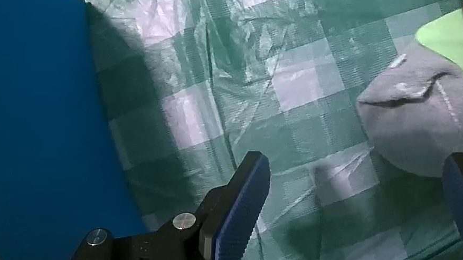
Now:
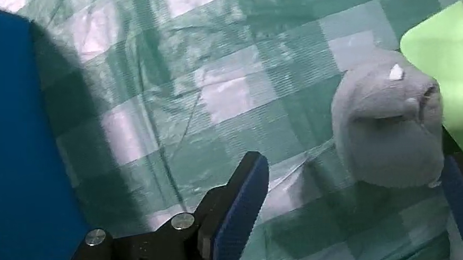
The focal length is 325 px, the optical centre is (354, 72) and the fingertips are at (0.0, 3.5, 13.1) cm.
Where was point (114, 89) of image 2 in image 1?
[179, 74]
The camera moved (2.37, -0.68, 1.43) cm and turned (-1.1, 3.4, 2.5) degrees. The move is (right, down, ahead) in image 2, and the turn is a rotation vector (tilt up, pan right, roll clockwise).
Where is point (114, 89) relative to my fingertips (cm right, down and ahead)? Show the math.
Same point in image 1: (179, 74)
Lens distortion: too large to triangulate
Depth by eye ≈ 13.7 cm
Right of the camera ≈ -12.7 cm
Down from the camera ≈ 0.9 cm
Offset = (right, down, depth) - fingertips = (-12.7, 0.9, 13.7) - (0.0, 3.5, 13.1) = (-12.7, -2.6, 0.6) cm
Between the fingers? no
